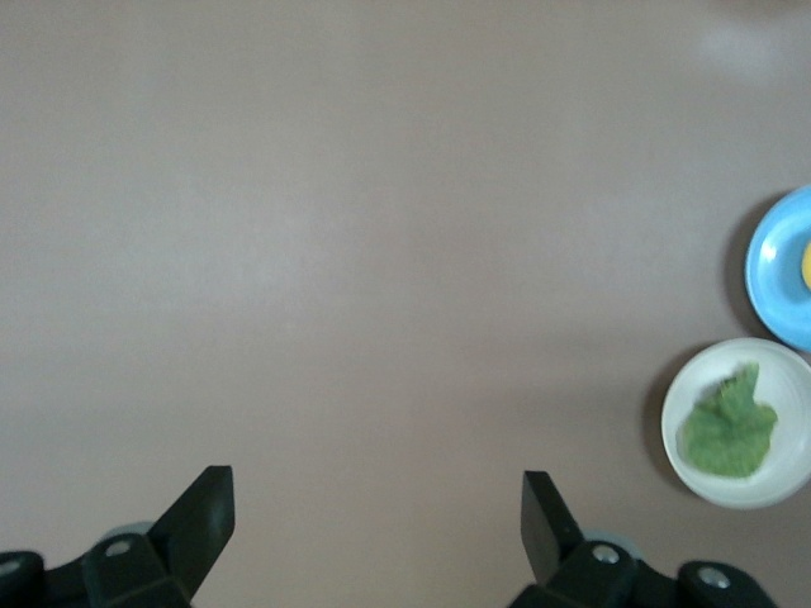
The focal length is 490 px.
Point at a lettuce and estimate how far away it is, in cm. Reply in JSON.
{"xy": [727, 424], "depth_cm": 57.7}
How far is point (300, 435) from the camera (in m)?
0.599
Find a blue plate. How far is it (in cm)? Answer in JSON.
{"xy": [776, 272], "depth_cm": 57.1}
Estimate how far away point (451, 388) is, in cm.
59.7
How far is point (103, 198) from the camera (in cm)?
58.7
